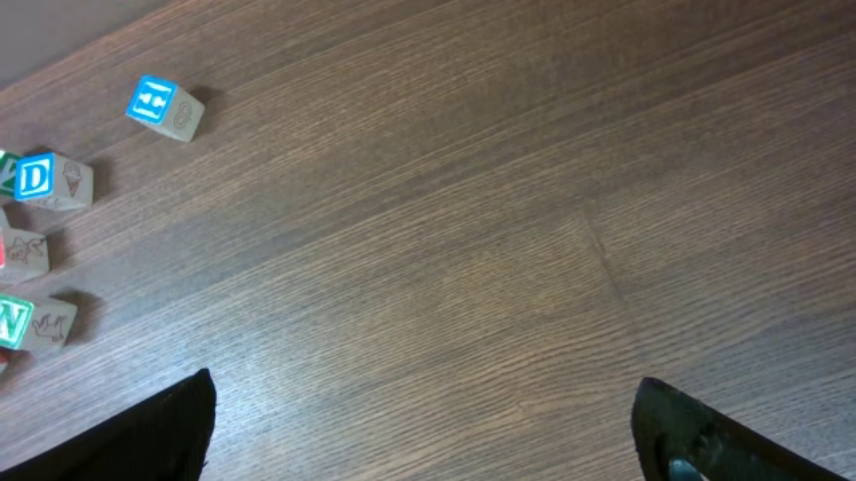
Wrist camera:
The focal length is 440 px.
How far is the fingertip position from the cream cube @ <36, 321>? 30.8 centimeters.
